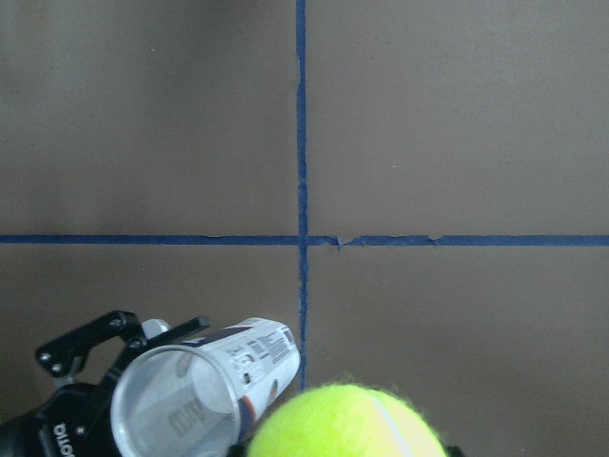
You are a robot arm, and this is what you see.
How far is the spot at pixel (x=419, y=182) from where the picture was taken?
43.6 cm
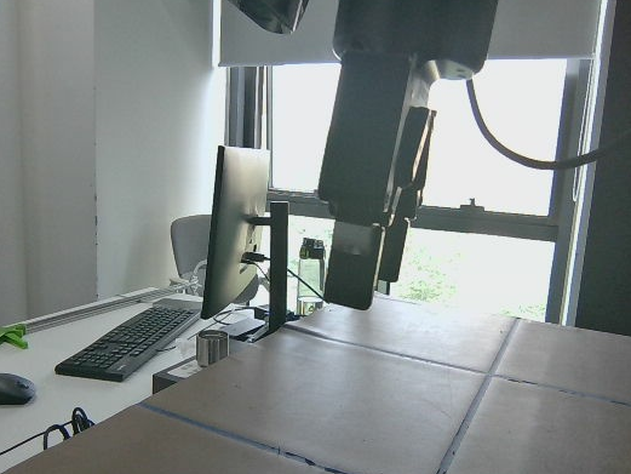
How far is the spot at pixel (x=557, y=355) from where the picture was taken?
104.9 cm
